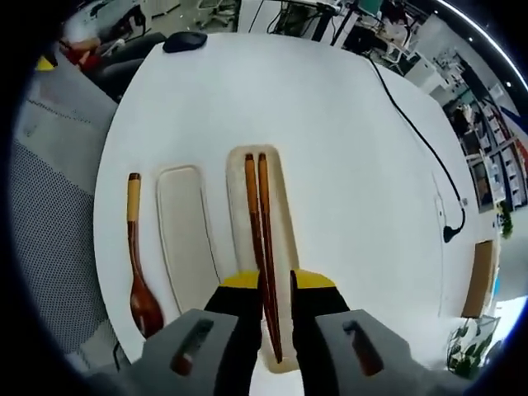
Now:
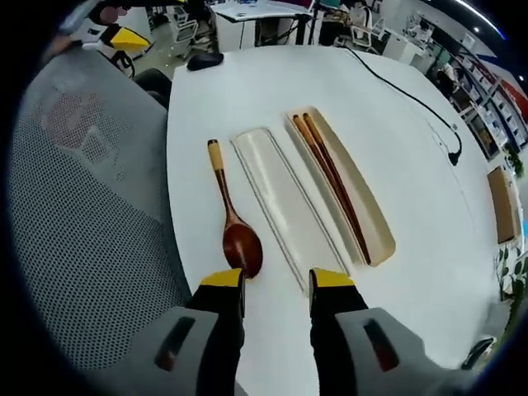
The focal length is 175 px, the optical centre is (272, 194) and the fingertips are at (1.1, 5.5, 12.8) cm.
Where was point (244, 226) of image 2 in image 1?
[150, 296]
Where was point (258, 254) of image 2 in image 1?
[160, 325]
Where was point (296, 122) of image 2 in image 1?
[246, 167]
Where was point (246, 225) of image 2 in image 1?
[152, 296]
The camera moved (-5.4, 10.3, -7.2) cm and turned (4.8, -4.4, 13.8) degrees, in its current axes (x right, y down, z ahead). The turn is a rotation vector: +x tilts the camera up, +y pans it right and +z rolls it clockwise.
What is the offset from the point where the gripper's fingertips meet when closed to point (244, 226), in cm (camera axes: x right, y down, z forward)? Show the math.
Same point in image 1: (150, 296)
Lens distortion: too large to triangulate
Estimated depth ≈ 18.3 cm
Right of the camera ≈ -2.9 cm
Down from the camera ≈ 3.5 cm
Offset = (right, down, depth) - fingertips = (-2.9, 3.5, 18.3) - (1.1, 5.5, 12.8) = (-4.0, -2.0, 5.5) cm
Between the fingers? no
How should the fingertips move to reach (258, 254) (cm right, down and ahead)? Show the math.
Same point in image 1: (160, 325)
Lens distortion: too large to triangulate
Estimated depth ≈ 16.7 cm
Right of the camera ≈ -1.4 cm
Down from the camera ≈ 6.0 cm
Offset = (right, down, depth) - fingertips = (-1.4, 6.0, 16.7) - (1.1, 5.5, 12.8) = (-2.5, 0.5, 3.9) cm
Between the fingers? no
